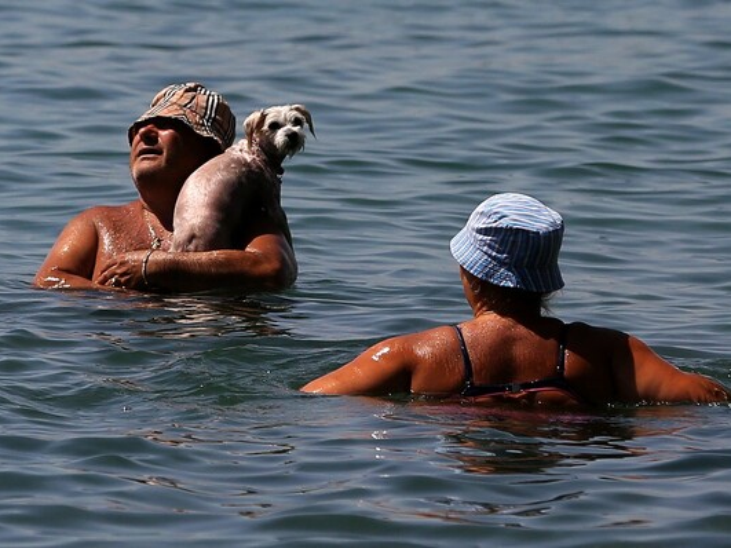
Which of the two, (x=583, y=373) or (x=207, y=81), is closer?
(x=583, y=373)

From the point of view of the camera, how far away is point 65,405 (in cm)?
1389

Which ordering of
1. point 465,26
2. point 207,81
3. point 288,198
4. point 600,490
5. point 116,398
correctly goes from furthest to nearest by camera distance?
point 465,26 > point 207,81 > point 288,198 > point 116,398 > point 600,490

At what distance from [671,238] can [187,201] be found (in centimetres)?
497

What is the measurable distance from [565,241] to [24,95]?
8.90 meters

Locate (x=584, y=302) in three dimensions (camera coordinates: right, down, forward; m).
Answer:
(1.06, 0.14, 18.87)

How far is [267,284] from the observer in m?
17.9

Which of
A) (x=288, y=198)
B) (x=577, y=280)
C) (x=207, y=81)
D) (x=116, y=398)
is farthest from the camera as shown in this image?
(x=207, y=81)

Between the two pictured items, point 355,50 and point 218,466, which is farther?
point 355,50

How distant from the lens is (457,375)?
12828 millimetres

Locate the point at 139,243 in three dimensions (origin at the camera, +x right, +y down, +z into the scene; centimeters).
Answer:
(-105, -14, 1817)

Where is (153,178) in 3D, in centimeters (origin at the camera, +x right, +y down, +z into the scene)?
(-100, -45, 1834)

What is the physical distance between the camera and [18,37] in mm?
34969

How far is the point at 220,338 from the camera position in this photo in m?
16.1

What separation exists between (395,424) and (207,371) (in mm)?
1934

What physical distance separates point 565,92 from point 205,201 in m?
13.3

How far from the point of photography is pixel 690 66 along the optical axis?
32.6m

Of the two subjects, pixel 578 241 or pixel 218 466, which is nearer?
pixel 218 466

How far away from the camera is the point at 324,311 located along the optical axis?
1798cm

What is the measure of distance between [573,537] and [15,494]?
5.94 ft

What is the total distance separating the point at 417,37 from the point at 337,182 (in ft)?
34.5

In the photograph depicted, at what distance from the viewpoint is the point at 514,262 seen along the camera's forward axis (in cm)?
1276

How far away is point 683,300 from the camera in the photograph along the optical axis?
18968 millimetres
